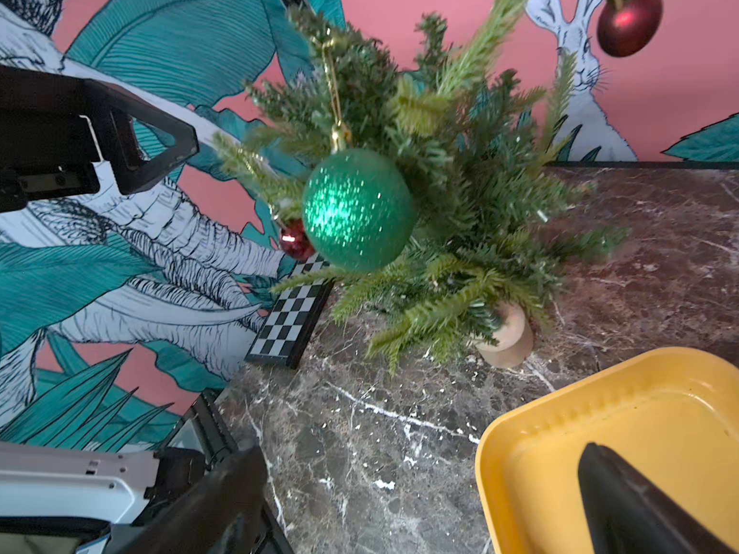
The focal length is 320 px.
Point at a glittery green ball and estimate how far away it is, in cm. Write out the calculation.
Location: (358, 206)
Opposite edges: (307, 233), (407, 188)
Apparent span = √((407 - 307)² + (233 - 188)²) = 110 px
Actual span ≈ 5.2 cm
Distance = focal length × actual span / apparent span = 320 × 5.2 / 110 = 15.1 cm
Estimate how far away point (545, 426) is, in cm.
36.0
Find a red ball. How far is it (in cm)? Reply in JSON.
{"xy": [294, 241], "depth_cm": 21.9}
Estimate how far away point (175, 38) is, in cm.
58.1
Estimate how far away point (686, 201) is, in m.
0.438
